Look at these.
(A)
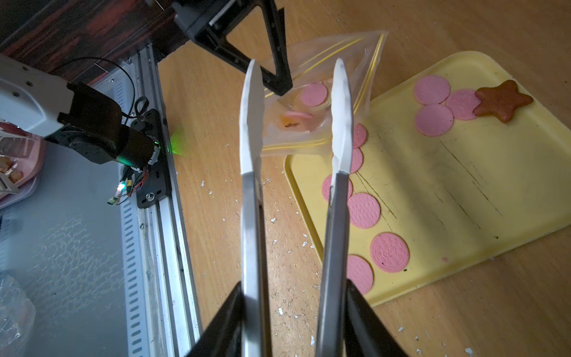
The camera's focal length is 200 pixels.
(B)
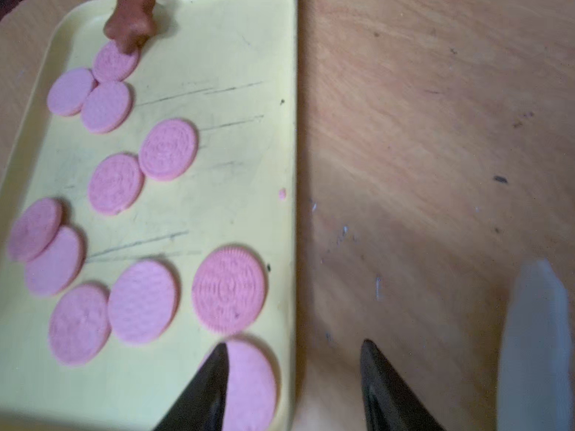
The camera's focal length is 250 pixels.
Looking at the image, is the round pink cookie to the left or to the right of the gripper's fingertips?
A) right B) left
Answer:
B
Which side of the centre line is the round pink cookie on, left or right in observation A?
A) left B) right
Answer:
B
